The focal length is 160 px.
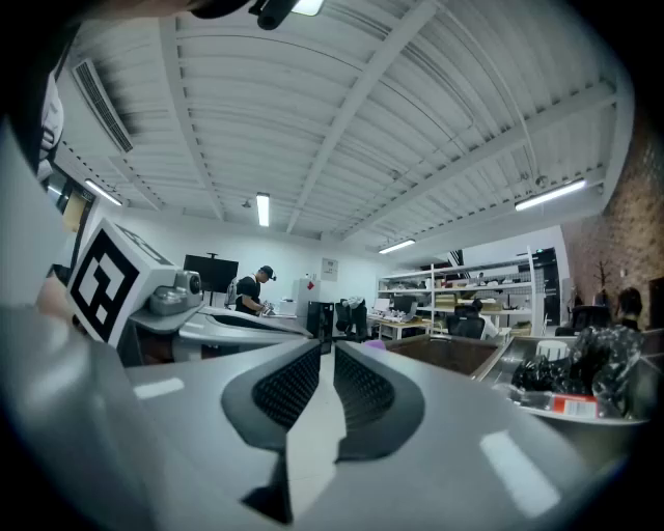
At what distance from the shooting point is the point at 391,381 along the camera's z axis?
0.057 metres

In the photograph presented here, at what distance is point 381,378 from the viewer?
0.199ft

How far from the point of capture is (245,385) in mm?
48
